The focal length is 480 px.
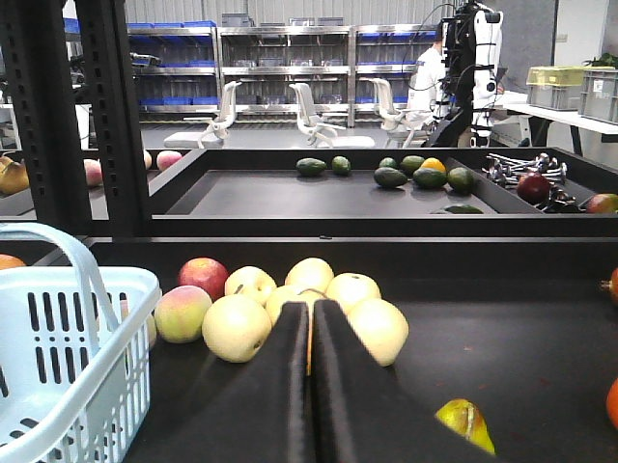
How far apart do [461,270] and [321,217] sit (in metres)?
0.272

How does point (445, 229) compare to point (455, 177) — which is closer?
point (445, 229)

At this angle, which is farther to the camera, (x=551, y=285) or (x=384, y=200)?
(x=384, y=200)

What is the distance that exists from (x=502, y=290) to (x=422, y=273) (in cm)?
12.9

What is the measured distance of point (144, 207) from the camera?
89.3 centimetres

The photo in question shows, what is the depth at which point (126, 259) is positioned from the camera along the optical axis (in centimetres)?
83.8

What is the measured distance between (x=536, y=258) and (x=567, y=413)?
1.131 ft

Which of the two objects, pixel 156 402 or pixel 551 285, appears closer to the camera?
pixel 156 402

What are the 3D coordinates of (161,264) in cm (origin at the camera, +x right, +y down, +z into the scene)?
(-25.2, 8.4, 83.8)

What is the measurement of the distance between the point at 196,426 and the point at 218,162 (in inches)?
62.63

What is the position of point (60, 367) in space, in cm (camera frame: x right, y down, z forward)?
(-27.3, 16.9, 53.8)

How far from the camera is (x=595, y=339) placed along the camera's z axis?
2.110 feet

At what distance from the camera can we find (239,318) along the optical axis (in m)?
0.584

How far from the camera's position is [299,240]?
0.822m

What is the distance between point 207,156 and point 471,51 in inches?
56.71

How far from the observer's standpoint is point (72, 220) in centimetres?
89.4

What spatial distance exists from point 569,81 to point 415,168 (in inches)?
63.76

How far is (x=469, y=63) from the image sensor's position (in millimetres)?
2317

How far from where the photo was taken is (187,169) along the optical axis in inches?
53.49

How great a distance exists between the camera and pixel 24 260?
0.850m

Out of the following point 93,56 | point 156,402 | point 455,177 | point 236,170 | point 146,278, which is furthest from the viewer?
point 236,170

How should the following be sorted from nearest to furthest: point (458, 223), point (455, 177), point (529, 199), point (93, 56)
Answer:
point (93, 56) < point (458, 223) < point (529, 199) < point (455, 177)

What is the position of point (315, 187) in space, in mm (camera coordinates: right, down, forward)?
(27, -85, 1388)
